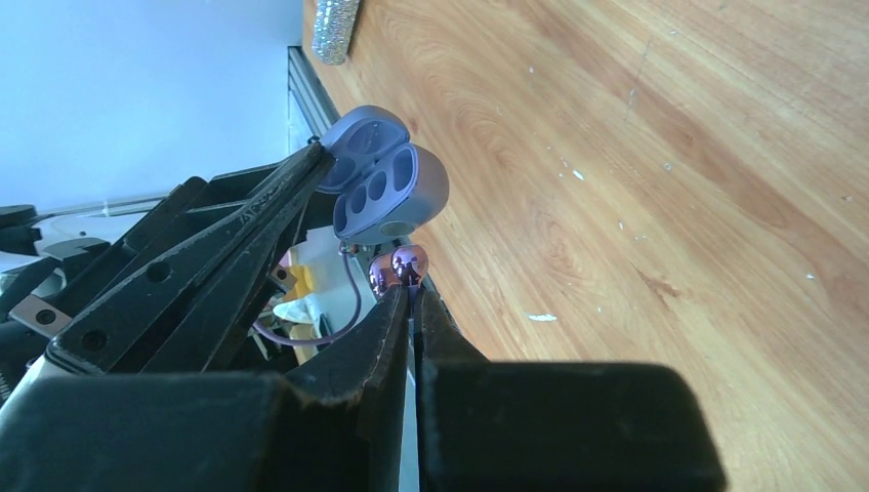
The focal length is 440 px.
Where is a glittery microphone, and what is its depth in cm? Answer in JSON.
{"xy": [327, 25], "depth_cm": 45.3}
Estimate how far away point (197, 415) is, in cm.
3.2
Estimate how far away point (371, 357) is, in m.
0.09
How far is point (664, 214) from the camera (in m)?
0.21
